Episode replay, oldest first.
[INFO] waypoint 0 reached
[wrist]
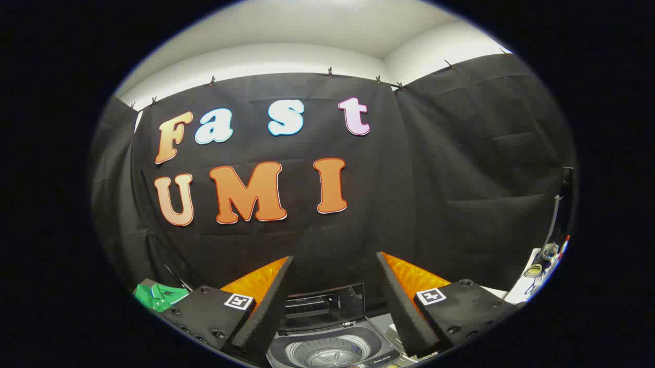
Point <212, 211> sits 69.2 cm from the camera.
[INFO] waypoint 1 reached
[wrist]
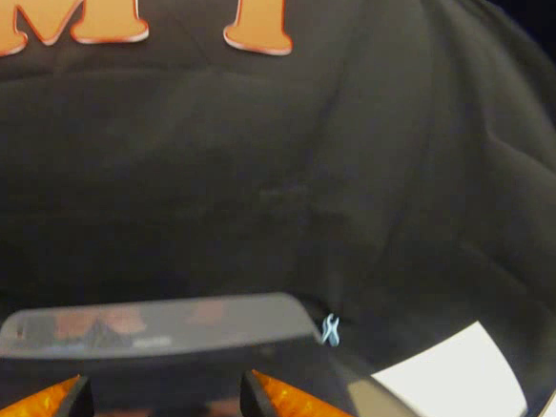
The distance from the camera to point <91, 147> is 57.0 cm.
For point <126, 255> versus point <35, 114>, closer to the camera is point <35, 114>.
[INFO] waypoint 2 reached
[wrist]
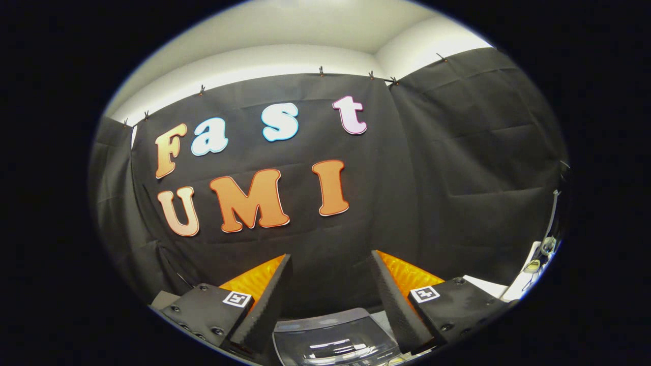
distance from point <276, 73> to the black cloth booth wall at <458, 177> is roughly 143.9 cm
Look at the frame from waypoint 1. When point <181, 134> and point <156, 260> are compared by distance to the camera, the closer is point <181, 134>.
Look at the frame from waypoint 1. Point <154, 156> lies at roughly 65.1 cm from the camera.
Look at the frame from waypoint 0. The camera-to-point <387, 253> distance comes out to 95.7 cm.
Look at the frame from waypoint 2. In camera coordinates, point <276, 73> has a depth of 85.0 cm.
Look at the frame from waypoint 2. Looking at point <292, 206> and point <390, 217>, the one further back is point <390, 217>.
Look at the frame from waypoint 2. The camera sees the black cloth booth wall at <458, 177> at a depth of 74.4 cm.
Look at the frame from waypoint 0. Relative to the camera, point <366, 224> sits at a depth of 94.7 cm.
